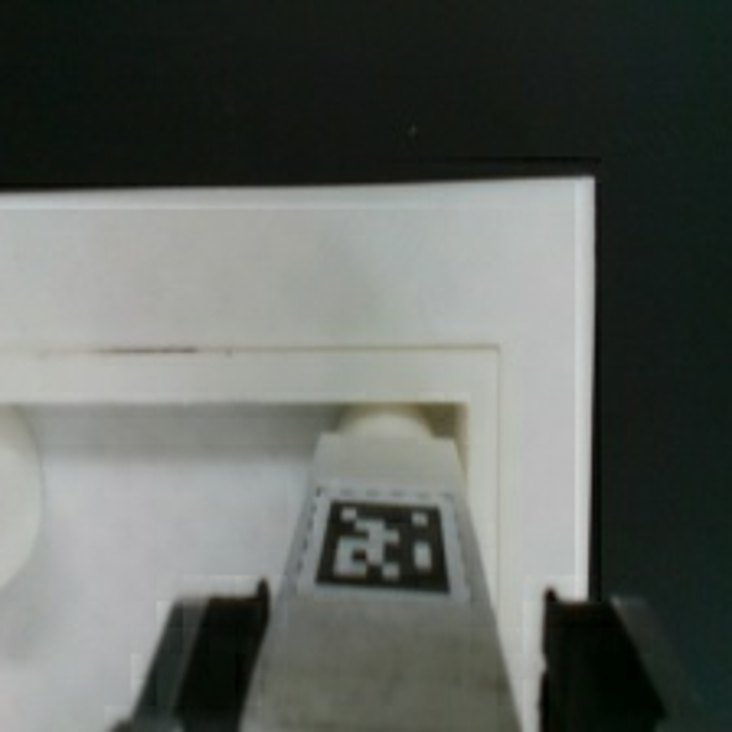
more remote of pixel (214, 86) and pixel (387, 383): pixel (214, 86)
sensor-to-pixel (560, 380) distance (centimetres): 11.8
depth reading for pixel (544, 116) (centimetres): 14.0
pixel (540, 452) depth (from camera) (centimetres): 11.9
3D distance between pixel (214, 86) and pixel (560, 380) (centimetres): 10.0
